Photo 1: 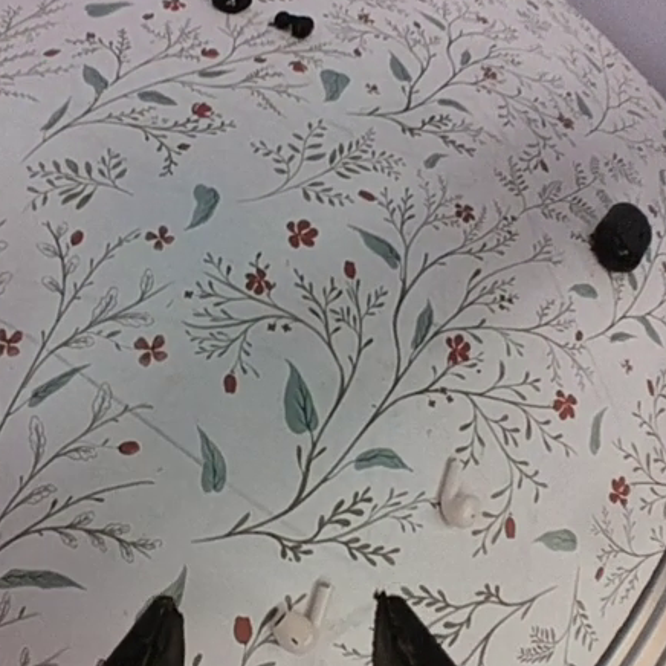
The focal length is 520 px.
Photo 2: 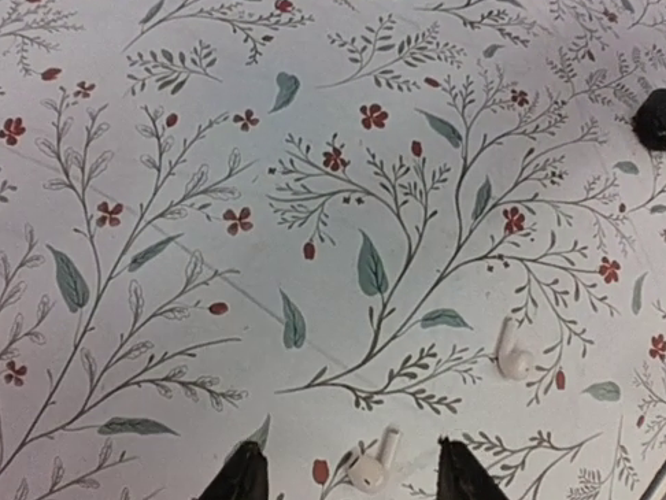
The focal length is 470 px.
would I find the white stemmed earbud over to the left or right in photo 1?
right
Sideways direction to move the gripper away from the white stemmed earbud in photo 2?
left
